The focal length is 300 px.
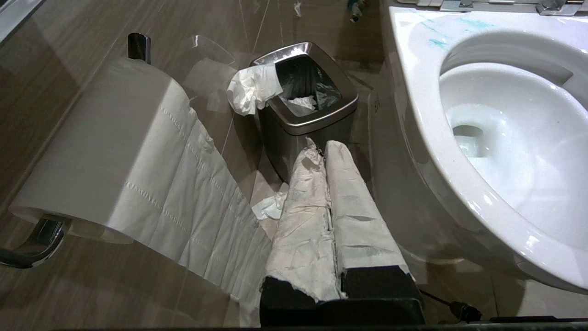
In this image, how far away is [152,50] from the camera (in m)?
0.32

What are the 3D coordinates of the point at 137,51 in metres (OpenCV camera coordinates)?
(-0.105, -0.080, 0.197)

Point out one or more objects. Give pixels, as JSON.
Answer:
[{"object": "waste bin", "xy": [305, 108]}]

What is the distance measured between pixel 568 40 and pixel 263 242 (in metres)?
0.60

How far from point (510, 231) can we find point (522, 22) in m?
0.40

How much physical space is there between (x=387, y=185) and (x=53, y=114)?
66.5 centimetres

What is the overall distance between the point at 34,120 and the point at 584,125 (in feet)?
2.38

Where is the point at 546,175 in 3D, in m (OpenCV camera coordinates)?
(0.441, 0.009, 0.513)

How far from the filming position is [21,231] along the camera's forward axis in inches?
7.67

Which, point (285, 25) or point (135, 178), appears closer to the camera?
point (135, 178)

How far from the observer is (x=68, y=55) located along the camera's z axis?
219 millimetres

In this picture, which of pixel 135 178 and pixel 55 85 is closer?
pixel 135 178

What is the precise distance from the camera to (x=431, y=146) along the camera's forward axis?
0.40 m

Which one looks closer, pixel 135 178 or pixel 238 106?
pixel 135 178

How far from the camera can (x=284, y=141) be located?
636mm

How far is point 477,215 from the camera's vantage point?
34.6 cm

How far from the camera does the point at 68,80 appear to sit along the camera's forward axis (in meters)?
0.22

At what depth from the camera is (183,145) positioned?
0.21 meters
